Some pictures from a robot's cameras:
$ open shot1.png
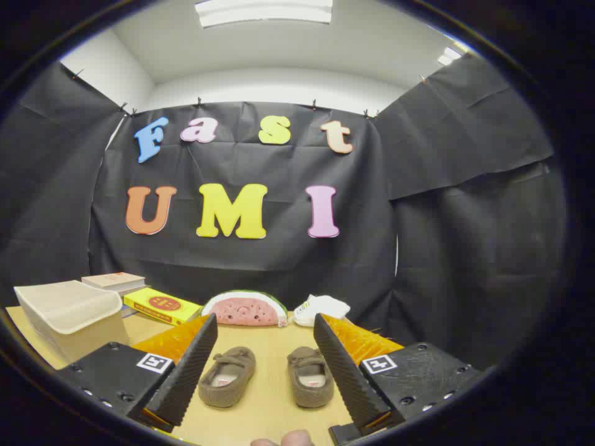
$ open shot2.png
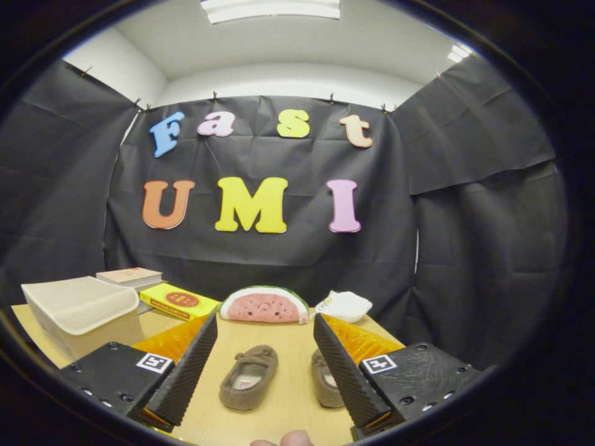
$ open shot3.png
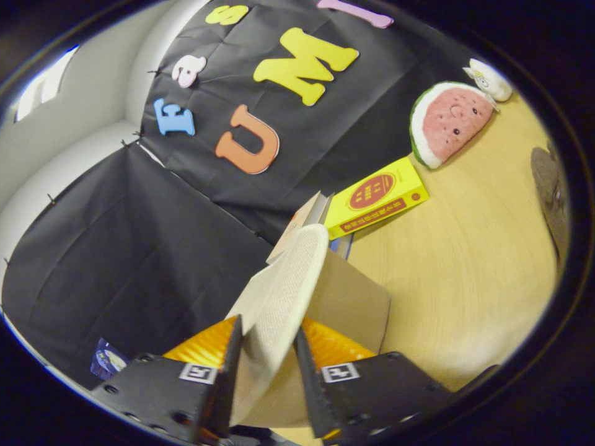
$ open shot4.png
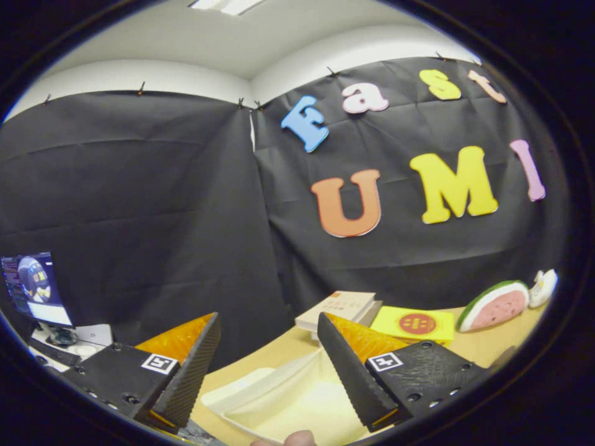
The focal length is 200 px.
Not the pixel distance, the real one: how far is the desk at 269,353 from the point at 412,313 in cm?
I'd say 49.5 cm.

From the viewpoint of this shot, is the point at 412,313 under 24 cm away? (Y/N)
N.

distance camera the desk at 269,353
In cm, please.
About 52.5 cm from the camera.

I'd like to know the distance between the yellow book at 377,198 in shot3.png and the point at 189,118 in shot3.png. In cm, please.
I'd say 96.9 cm.

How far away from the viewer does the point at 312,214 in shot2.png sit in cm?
Close to 98.7 cm.

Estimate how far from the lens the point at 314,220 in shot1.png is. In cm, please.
The camera is 101.9 cm from the point at 314,220 in shot1.png.

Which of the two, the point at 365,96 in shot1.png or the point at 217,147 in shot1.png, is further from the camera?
It's the point at 365,96 in shot1.png.

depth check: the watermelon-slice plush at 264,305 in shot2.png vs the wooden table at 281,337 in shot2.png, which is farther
It would be the watermelon-slice plush.

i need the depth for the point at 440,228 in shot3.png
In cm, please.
The camera is 28.3 cm from the point at 440,228 in shot3.png.

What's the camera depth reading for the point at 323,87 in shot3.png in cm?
56.0 cm.

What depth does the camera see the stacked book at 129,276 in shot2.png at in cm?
The camera is 55.9 cm from the stacked book at 129,276 in shot2.png.

